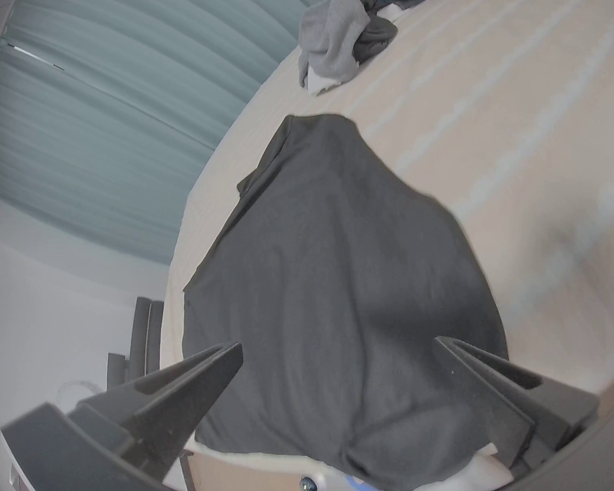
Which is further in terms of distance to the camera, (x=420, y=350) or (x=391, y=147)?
(x=391, y=147)

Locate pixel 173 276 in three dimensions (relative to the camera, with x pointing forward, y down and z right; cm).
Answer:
(91.1, 14.7, -63.3)

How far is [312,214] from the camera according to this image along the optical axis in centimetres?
24.5

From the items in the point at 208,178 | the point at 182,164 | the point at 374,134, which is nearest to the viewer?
the point at 374,134

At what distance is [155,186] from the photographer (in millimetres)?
1602

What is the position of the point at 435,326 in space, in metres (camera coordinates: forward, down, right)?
(0.116, 0.054, 0.082)

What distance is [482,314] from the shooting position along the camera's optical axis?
0.10m

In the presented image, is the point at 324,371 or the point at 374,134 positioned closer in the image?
the point at 324,371

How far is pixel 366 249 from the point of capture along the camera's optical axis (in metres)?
0.18

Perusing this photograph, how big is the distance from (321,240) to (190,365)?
6.76 inches

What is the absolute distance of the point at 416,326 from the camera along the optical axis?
126 millimetres

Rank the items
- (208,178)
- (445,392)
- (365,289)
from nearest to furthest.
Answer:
(445,392) < (365,289) < (208,178)

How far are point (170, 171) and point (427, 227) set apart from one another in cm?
195.9

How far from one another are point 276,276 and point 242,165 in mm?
442

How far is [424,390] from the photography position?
10.6cm

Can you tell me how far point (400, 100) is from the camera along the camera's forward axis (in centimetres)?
20.3

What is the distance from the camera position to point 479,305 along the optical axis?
10.1 centimetres

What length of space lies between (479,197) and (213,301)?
0.44 m

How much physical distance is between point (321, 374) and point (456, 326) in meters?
0.12

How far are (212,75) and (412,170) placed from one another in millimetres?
1575

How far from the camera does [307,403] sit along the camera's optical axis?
0.545 feet

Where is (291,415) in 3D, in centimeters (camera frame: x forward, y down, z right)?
(17.5, 16.7, -1.9)

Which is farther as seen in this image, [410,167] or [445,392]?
[410,167]
